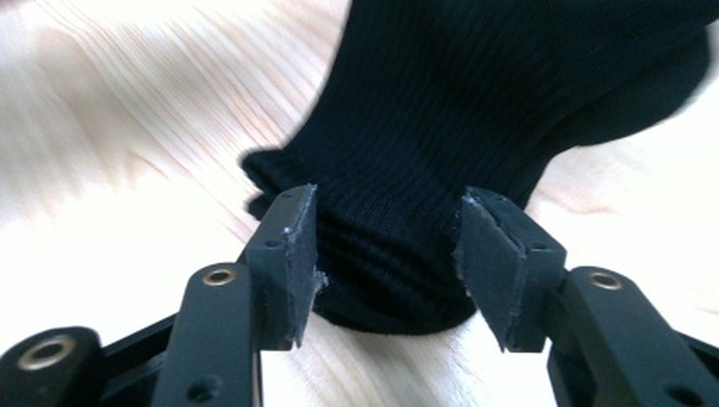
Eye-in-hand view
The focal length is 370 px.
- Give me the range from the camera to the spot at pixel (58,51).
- 20.0 centimetres.
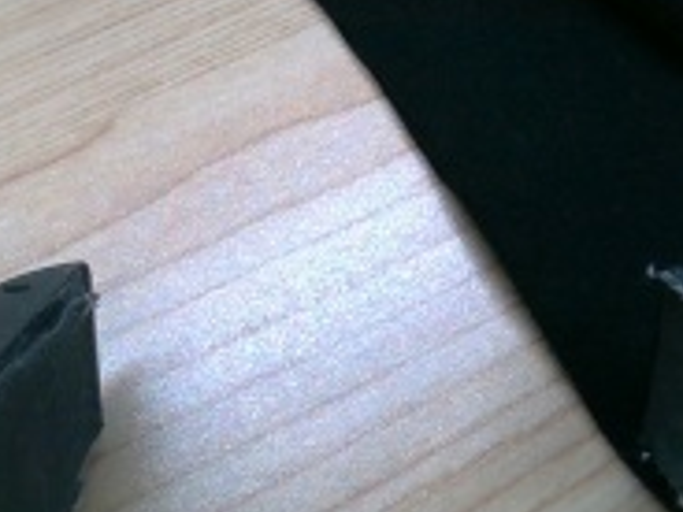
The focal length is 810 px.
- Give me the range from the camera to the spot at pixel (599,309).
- 10.0 centimetres.
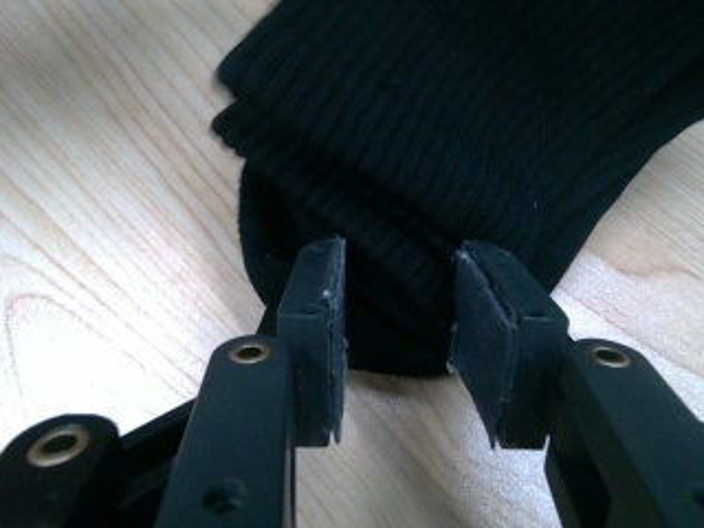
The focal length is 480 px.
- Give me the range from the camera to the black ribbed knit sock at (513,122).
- 10.8 centimetres.
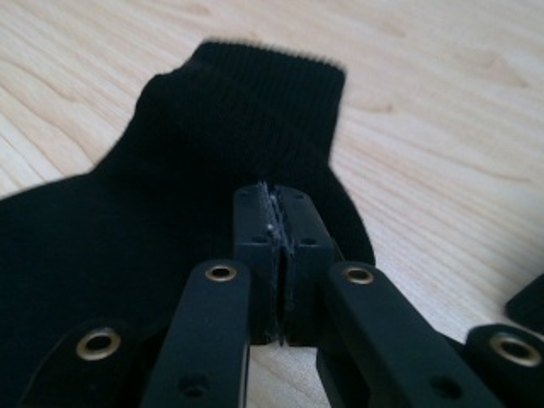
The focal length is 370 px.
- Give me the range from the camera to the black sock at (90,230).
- 12.1 centimetres.
